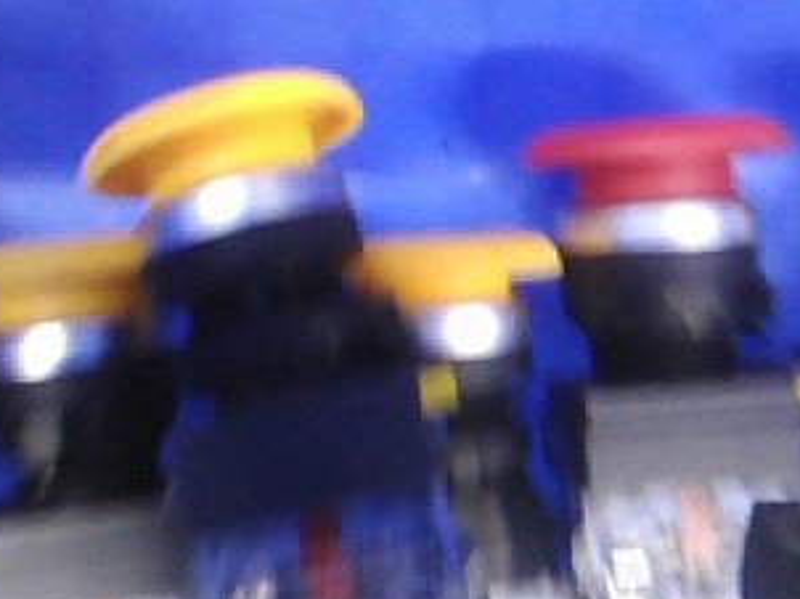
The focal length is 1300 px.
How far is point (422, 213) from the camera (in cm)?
21.4
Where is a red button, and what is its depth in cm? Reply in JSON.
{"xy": [655, 157], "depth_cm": 18.5}
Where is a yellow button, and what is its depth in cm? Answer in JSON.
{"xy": [260, 120], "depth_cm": 16.4}
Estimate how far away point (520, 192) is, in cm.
21.4
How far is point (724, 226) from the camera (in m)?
0.186
